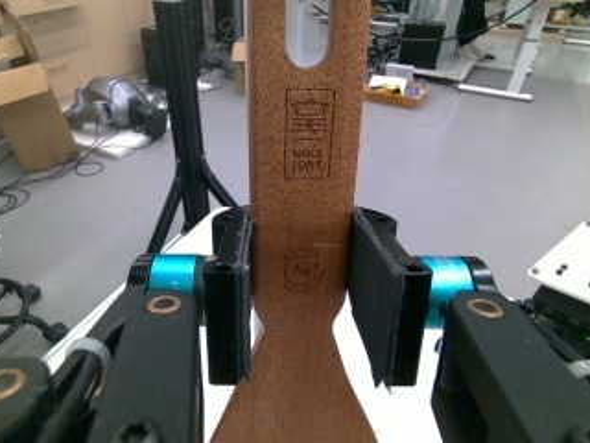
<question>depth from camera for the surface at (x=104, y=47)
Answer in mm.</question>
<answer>Close to 2617 mm.</answer>
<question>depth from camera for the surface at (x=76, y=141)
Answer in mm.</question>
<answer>Close to 2134 mm.</answer>
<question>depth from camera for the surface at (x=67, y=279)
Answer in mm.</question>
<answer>Close to 1367 mm.</answer>
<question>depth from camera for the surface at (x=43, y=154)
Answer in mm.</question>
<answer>Close to 1909 mm.</answer>
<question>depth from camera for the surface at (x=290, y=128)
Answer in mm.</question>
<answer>Close to 89 mm.</answer>
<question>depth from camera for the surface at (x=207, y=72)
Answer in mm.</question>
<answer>Close to 3286 mm.</answer>
